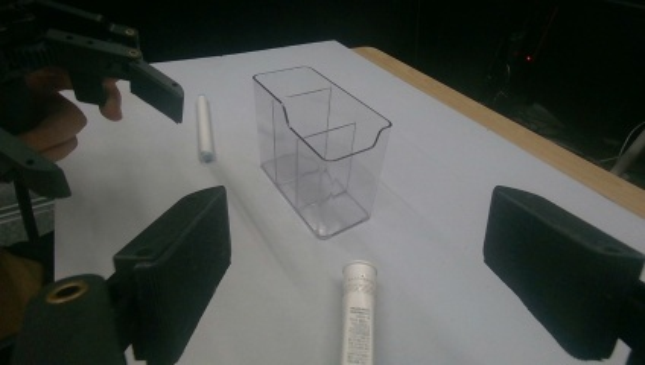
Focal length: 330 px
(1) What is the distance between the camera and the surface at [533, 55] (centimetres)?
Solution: 181.3 centimetres
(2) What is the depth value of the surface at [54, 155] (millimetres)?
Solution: 247 millimetres
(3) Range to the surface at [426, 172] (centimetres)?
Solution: 37.7 centimetres
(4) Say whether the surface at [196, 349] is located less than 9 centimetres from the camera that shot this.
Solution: no
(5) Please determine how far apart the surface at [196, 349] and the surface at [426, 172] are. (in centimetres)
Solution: 28.5 centimetres
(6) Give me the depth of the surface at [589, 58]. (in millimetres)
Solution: 1580 millimetres
